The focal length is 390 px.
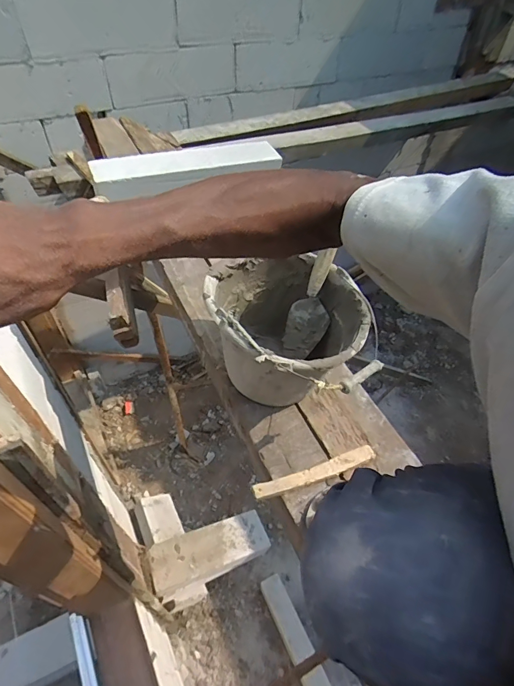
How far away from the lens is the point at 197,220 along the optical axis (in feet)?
1.020

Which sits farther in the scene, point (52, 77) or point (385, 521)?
point (52, 77)

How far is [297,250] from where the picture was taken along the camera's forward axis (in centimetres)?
37.7

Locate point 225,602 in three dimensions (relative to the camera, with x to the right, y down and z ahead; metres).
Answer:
(-0.174, 1.456, 2.218)

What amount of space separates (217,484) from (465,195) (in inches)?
102.06

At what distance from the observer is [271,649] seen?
212.8 centimetres

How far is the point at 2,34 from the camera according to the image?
1587 mm

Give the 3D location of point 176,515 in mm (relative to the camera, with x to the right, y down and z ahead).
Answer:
(-501, 1075, 2455)

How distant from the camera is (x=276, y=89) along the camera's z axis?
2202 mm

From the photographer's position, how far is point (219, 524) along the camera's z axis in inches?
82.96

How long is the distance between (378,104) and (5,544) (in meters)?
2.250

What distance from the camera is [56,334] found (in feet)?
8.296

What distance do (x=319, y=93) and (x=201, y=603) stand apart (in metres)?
2.926

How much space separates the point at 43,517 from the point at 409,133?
2296 mm

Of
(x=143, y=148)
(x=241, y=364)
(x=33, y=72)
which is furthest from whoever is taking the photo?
(x=33, y=72)

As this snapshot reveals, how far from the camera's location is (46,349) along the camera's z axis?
8.316ft

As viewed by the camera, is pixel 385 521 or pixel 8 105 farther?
pixel 8 105

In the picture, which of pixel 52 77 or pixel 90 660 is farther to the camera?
pixel 52 77

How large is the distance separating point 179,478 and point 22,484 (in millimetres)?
2147

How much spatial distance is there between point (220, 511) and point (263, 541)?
1.568 feet

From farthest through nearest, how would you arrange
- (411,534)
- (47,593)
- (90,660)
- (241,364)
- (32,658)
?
1. (32,658)
2. (90,660)
3. (47,593)
4. (241,364)
5. (411,534)

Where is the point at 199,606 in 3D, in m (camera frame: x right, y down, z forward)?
(-0.325, 1.478, 2.217)

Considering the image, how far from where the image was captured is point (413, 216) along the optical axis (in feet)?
0.941
